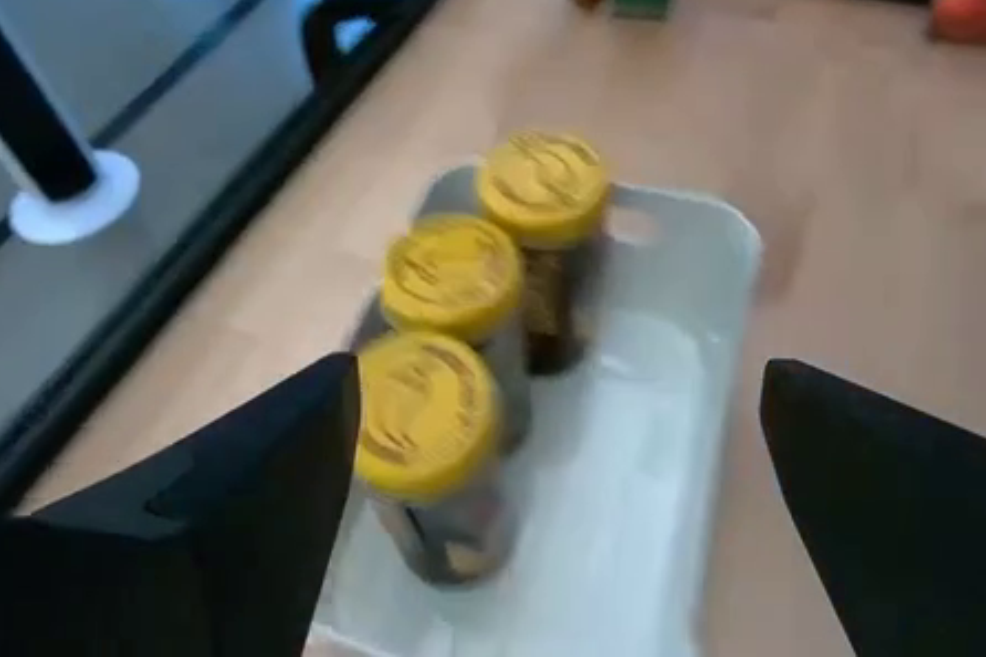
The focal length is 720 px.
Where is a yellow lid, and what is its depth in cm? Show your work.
Position in the image: (425, 445)
Edge pixels: (426, 499), (430, 333)
Apparent span = √((430 − 426)² + (499 − 333)²) = 166 px
Physical span ≈ 4.8 cm
Depth = focal length × physical span / apparent span = 720 × 4.8 / 166 = 20.8 cm
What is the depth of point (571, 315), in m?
0.30
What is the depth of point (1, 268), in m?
1.60
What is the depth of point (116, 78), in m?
2.06
